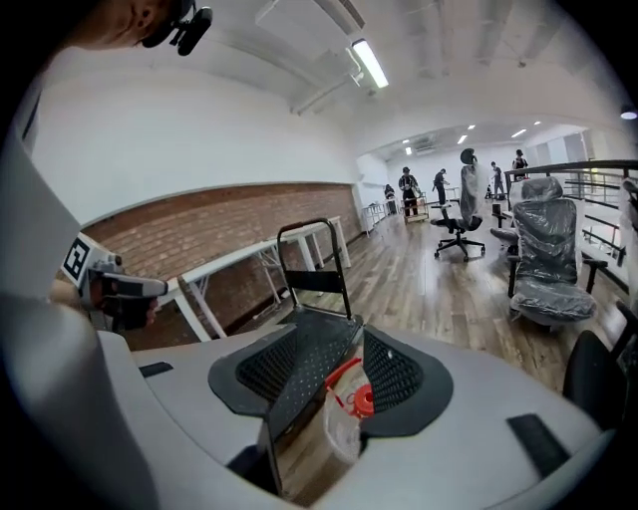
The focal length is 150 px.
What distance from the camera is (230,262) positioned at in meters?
0.88

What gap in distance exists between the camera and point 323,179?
2.53 meters

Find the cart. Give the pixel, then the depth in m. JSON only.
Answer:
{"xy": [309, 334], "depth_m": 0.880}

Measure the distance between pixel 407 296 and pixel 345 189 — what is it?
3019 mm

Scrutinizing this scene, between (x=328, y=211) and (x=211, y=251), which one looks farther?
(x=328, y=211)

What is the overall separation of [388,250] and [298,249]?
4.755ft

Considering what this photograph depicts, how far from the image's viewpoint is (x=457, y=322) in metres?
0.76

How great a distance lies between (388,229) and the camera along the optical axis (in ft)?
12.60

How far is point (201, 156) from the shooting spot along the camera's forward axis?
3.334 ft

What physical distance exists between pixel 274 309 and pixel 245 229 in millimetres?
949

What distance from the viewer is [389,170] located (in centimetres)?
559.4

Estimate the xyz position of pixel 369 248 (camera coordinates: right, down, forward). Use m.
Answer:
(0.801, -0.120, 2.782)

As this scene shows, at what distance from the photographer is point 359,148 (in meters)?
3.29

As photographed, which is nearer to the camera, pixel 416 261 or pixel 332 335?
pixel 332 335

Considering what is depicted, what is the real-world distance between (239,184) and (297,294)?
1.42m

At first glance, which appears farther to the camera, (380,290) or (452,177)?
(452,177)

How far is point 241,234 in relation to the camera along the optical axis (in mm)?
1497

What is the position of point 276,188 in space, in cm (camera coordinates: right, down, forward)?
(-68.1, -89.9, 189.2)

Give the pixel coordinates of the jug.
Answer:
(349, 417)
